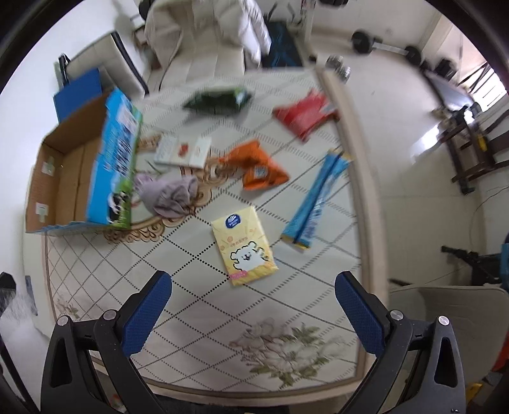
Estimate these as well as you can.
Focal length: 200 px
> Set the gripper width for the yellow tissue pack: how wide is it in millimetres?
Around 73 millimetres.
> Whats the length of the yellow tissue pack
Measure in millimetres.
Around 108 millimetres.
> Tell me how far into the scene the red packet at (310,112) sits, measured from the camera. Measure in millimetres.
Around 304 millimetres.
